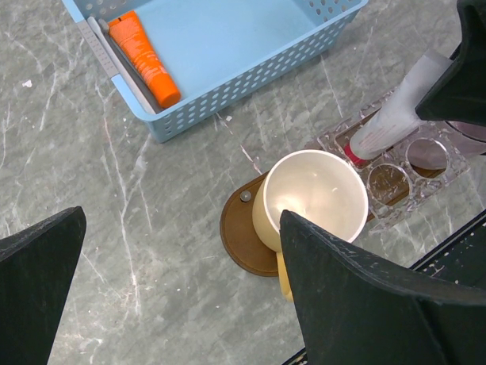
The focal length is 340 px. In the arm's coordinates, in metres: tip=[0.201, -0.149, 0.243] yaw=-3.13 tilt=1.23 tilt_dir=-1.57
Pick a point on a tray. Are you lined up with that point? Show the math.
Tray: at (243, 234)
Where the gripper would land if lowered straight down: (182, 265)
Error right in the picture ≈ 0.061 m
Error up in the picture ≈ 0.029 m
Picture right, in the arm's axes = (cos(yaw), sin(yaw)) = (cos(-3.13), sin(-3.13)) = (-1.000, -0.012)
Picture up, in the arm's axes = (-sin(yaw), cos(yaw)) = (0.012, -1.000)
Move = error right × picture right + error up × picture up = 0.061 × (-1.000, -0.012) + 0.029 × (0.012, -1.000) = (-0.061, -0.030) m
Target = tip + move = (0.201, -0.149) + (-0.061, -0.030) = (0.140, -0.179) m
Length of the move = √((-0.061)² + (-0.030)²) = 0.068 m
Lined up (within 0.02 m)? 0.068 ≥ 0.02, so no
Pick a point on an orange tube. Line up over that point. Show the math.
Orange tube: at (145, 57)
Where the gripper would land if lowered straight down: (182, 265)
Error right in the picture ≈ -0.052 m
Error up in the picture ≈ 0.242 m
Picture right, in the arm's axes = (cos(yaw), sin(yaw)) = (cos(-3.13), sin(-3.13)) = (-1.000, -0.012)
Picture up, in the arm's axes = (-sin(yaw), cos(yaw)) = (0.012, -1.000)
Move = error right × picture right + error up × picture up = -0.052 × (-1.000, -0.012) + 0.242 × (0.012, -1.000) = (0.055, -0.241) m
Target = tip + move = (0.201, -0.149) + (0.055, -0.241) = (0.256, -0.390) m
Length of the move = √(0.055² + (-0.241)²) = 0.247 m
Lined up to begin with (within 0.02 m)? 0.247 ≥ 0.02, so no
